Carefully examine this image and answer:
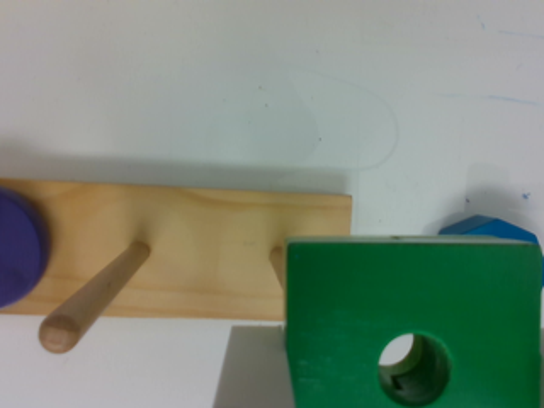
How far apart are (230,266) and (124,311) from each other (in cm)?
7.4

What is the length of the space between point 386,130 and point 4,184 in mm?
253

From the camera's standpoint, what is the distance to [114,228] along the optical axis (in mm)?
336

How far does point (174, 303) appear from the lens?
0.343 metres

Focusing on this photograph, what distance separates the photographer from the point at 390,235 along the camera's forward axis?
0.369 meters

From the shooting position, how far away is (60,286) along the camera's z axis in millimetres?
336

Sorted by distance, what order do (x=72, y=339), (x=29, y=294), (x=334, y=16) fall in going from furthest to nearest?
(x=334, y=16) > (x=29, y=294) > (x=72, y=339)

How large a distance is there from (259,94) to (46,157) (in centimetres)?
14.8

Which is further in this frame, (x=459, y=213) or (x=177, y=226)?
(x=459, y=213)

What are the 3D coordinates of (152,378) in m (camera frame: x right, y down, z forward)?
(-0.084, 0.121, 0.363)

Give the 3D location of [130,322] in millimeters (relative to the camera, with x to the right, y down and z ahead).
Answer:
(-98, 82, 359)

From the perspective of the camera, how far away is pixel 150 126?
352 mm

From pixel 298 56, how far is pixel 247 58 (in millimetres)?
35

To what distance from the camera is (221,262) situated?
34.3 centimetres

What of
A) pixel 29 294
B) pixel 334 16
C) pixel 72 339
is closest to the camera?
pixel 72 339

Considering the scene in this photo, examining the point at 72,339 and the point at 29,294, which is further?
the point at 29,294

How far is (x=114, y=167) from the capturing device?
1.157 feet

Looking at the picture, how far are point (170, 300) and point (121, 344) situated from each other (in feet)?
0.173

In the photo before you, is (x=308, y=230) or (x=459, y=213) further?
(x=459, y=213)

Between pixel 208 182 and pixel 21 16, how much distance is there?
16.2 cm

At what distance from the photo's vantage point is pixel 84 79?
348 mm

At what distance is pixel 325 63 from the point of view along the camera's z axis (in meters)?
0.358

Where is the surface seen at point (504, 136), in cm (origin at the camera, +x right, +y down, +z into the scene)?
(16.3, -4.7, 37.1)
